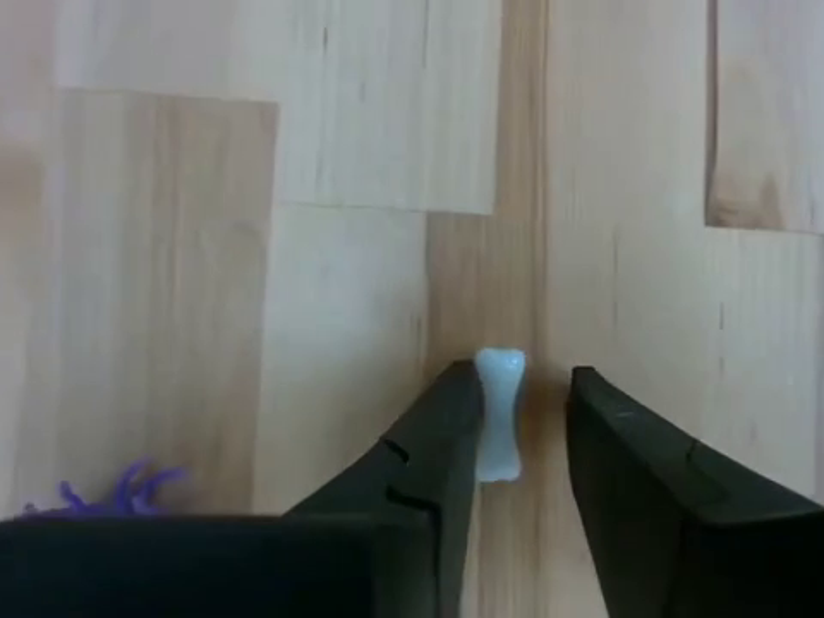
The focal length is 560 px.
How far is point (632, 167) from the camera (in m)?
0.113
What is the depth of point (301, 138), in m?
0.108
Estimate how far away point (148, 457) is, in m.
0.103
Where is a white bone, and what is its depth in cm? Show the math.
Pixel: (498, 412)
Edges: (499, 349), (499, 481)
Apparent size = 481 - 349 = 132 px
True size ≈ 2.6 cm
Depth = focal length × true size / apparent size = 560 × 2.6 / 132 = 11.0 cm
